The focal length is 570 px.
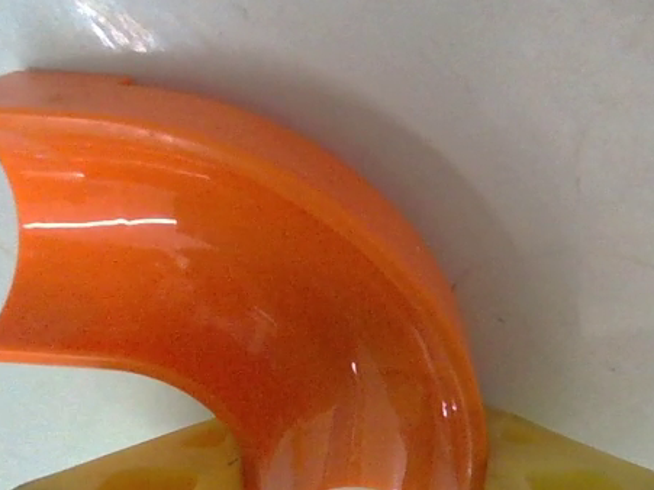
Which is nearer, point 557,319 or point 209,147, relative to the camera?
point 209,147

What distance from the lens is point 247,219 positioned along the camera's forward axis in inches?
2.76

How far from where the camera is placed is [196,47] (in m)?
0.070

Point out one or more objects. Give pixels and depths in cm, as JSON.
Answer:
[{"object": "orange arch lego", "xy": [226, 308], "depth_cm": 7.4}]

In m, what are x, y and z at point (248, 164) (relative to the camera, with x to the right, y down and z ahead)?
(-0.008, -0.009, 0.062)

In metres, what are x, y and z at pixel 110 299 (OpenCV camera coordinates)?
(-0.027, 0.007, 0.072)

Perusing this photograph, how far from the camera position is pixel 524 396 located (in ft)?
0.290

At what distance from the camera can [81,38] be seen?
0.071 meters

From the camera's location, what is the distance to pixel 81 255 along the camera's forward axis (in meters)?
0.073

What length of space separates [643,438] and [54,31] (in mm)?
104

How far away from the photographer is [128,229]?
0.072m

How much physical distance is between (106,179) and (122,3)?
0.021 m

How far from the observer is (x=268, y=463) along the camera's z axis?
0.078 meters

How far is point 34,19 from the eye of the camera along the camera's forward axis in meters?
0.071

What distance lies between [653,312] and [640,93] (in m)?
0.032

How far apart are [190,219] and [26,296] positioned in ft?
0.074
